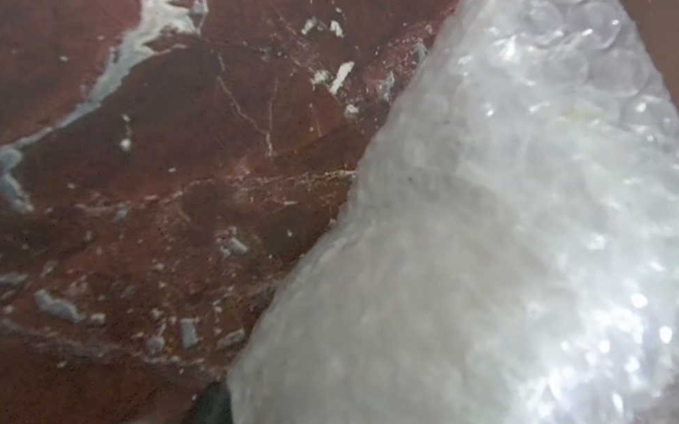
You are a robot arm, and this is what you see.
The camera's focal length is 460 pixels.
### Estimate depth: the spot at pixel (29, 194).
Somewhere near 10.8 centimeters.

### Which of the spot at pixel (7, 420) and the spot at pixel (668, 7) is at the front, depth-wise?
The spot at pixel (7, 420) sits closer.

### What distance is the spot at pixel (73, 200) from the camera at?
Looks like 11.2 centimeters.

### Does the spot at pixel (252, 241) lie farther from the camera than the spot at pixel (39, 363)? (Y/N)
Y

### What depth does the camera see the spot at pixel (187, 30) at?
That's 12.1 centimeters.

### What is the distance between the spot at pixel (252, 241) and the spot at pixel (7, 420), measured point to point?
Estimated: 6.5 centimeters.

